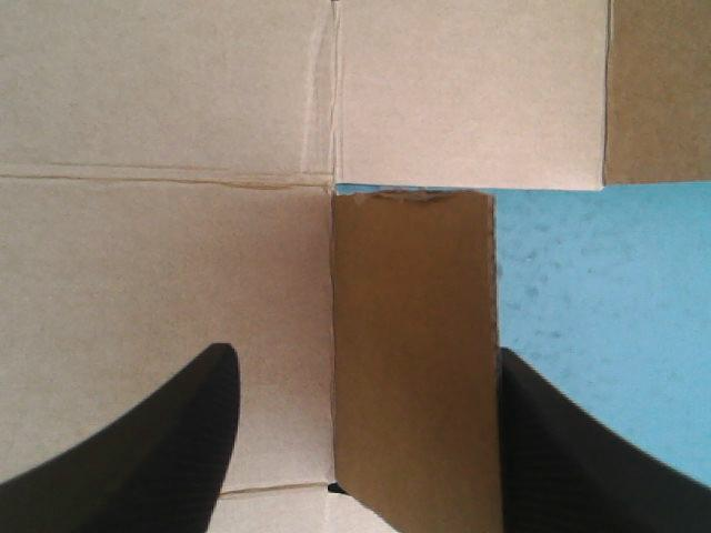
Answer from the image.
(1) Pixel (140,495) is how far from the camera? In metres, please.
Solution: 0.071 m.
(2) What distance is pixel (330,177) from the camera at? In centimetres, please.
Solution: 18.3 cm.
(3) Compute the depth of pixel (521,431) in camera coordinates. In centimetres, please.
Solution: 9.7 cm.
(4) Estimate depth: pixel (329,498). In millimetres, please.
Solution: 191 mm.
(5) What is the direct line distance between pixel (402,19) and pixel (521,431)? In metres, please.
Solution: 0.142 m.
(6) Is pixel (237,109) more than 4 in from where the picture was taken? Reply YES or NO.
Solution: YES.
